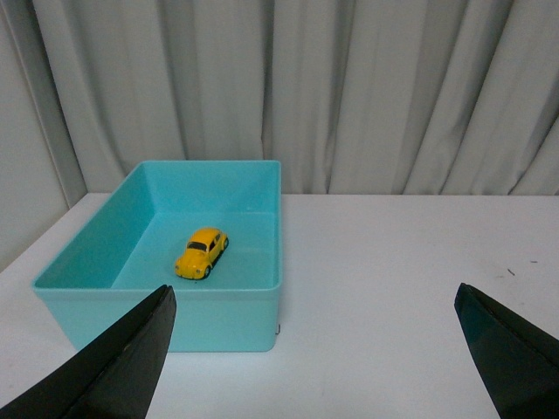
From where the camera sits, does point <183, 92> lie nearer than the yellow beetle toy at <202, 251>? no
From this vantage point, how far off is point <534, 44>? 53 cm
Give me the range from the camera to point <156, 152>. 62 cm
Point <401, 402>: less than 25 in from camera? yes
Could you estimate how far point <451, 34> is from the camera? 54 cm
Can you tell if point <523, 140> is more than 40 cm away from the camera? yes
